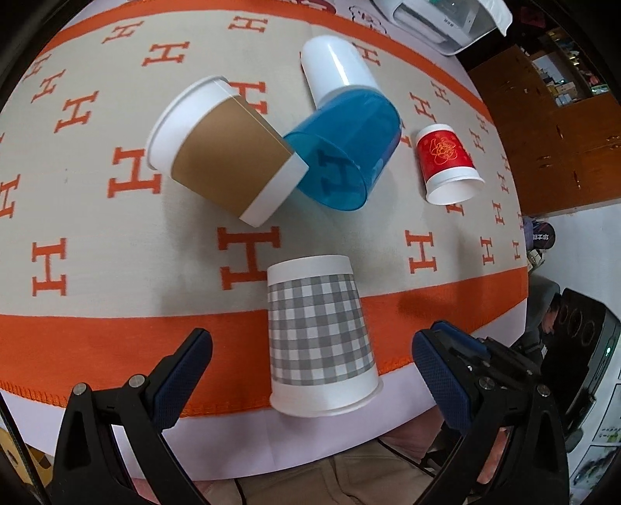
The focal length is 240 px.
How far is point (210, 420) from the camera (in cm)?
14.1
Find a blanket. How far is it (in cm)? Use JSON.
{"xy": [116, 240], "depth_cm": 12.7}
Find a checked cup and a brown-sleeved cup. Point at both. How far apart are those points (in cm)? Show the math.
Checked cup: at (320, 336), depth ≈ 11.8 cm
Brown-sleeved cup: at (222, 151), depth ≈ 10.9 cm
Gap across the image ≈ 10.8 cm
Depth gap = 11.8 − 10.9 = 0.9 cm
Straight-line distance = √(gap across the image² + depth gap²) = √(10.8² + 0.9²) = 10.8 cm
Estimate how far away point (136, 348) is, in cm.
12.7
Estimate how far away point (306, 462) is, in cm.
16.9
